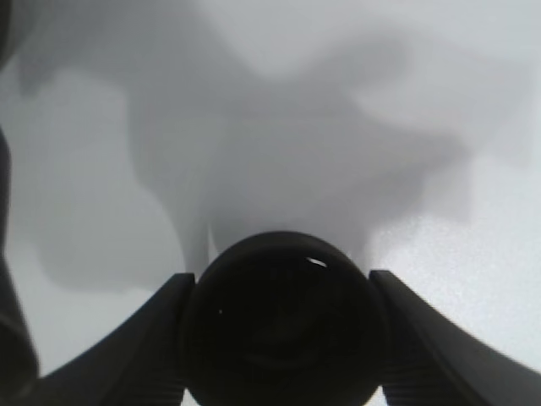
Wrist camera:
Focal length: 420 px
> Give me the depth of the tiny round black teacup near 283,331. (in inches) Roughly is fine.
5
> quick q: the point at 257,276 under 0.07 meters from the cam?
No.
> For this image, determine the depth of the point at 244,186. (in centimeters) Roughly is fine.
15
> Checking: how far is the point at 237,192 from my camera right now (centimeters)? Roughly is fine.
15
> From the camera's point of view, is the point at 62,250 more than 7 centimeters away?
Yes.
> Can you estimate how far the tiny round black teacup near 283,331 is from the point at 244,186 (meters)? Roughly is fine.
0.05
